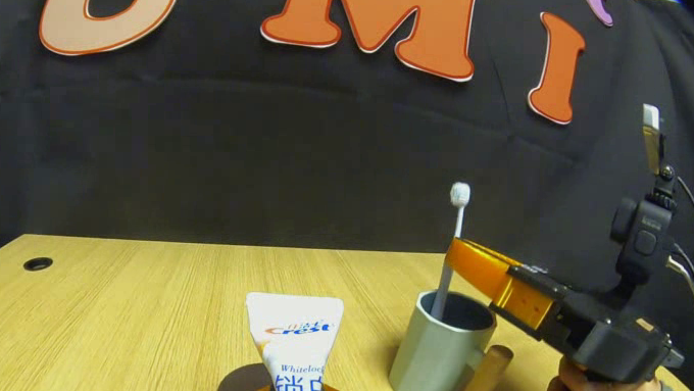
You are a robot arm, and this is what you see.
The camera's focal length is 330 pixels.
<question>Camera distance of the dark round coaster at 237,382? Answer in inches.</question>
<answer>10.0 in.</answer>
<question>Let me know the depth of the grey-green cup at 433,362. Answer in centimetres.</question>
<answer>24.5 cm.</answer>
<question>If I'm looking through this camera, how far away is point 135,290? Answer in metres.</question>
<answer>0.374 m.</answer>
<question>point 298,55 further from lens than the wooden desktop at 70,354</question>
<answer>Yes.</answer>
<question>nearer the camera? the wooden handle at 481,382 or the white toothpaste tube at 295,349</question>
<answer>The white toothpaste tube.</answer>
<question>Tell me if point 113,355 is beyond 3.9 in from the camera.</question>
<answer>Yes.</answer>
